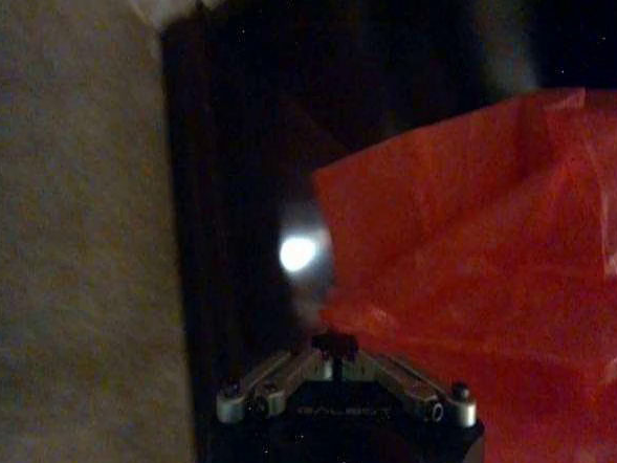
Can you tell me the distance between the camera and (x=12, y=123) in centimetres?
29.6

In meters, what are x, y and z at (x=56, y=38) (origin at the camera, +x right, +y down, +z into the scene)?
(-0.251, -0.144, 0.342)

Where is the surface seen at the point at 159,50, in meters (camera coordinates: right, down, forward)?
(-0.194, -0.177, 0.447)

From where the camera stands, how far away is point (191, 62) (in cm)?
41.4

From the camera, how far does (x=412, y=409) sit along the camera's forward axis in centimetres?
13.4

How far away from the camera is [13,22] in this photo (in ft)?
1.024

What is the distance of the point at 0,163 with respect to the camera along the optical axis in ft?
0.931

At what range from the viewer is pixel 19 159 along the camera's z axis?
0.295 metres

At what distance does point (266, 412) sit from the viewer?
0.131 meters

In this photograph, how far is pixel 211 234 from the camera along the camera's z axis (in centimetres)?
40.1

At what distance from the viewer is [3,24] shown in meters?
0.305
